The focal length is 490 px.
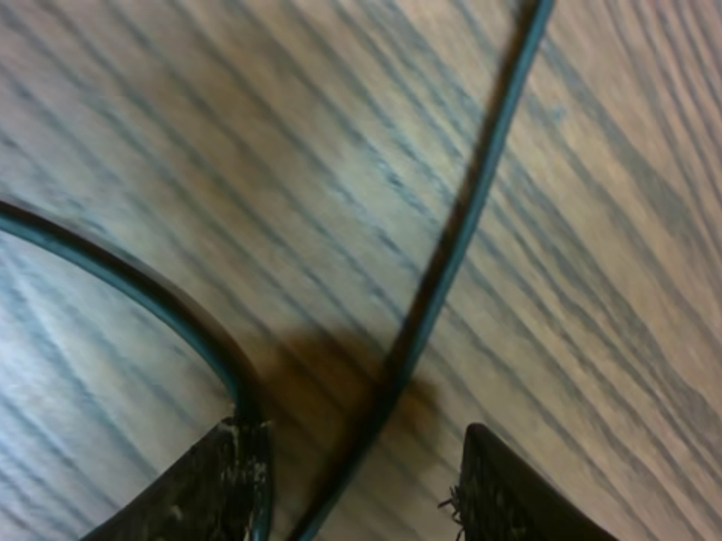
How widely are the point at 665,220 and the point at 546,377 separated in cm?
4.6

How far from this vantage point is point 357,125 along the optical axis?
0.093 metres

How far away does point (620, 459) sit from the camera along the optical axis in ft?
0.403

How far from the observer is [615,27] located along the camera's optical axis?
101 millimetres

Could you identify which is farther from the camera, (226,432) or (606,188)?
(606,188)

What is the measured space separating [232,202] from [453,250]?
0.045 meters

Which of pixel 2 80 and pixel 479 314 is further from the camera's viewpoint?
pixel 479 314

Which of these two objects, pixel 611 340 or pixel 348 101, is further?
pixel 611 340

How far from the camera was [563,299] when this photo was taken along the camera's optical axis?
110mm

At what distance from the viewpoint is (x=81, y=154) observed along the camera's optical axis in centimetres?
8.3

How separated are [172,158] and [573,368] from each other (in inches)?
3.87

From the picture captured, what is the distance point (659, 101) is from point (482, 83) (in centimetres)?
4.3

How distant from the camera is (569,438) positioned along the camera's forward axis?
0.387 ft

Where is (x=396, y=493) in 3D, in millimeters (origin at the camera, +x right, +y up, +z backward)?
(8, -50, -110)

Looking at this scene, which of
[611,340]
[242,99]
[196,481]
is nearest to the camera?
[196,481]

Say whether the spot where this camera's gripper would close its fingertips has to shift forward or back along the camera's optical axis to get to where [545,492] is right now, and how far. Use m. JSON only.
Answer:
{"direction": "back", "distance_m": 0.028}

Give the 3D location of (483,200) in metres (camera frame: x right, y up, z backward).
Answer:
(0.025, 0.015, -0.101)

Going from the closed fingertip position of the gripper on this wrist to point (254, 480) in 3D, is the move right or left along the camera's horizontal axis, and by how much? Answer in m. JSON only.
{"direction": "left", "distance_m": 0.021}

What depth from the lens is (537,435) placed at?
0.380ft

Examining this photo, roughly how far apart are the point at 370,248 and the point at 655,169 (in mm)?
68

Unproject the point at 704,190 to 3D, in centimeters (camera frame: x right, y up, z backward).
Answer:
(8.1, 1.9, -11.3)

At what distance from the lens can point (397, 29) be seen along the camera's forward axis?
0.299ft

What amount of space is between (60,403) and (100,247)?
3.1 cm

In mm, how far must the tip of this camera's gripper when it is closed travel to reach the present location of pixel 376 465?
16

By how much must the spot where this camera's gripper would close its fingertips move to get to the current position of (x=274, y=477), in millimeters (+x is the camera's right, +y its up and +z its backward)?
(-18, -9, -8)

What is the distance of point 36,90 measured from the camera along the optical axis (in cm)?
8.0

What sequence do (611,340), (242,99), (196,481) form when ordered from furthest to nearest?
(611,340)
(242,99)
(196,481)
